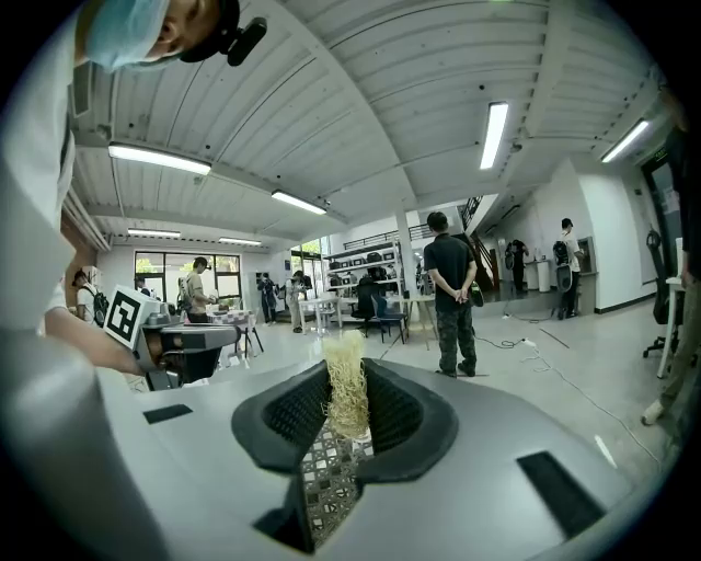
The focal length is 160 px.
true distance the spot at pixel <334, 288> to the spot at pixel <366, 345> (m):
2.05
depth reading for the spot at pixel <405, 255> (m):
3.65
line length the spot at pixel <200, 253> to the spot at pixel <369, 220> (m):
5.23
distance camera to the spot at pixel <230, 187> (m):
2.26
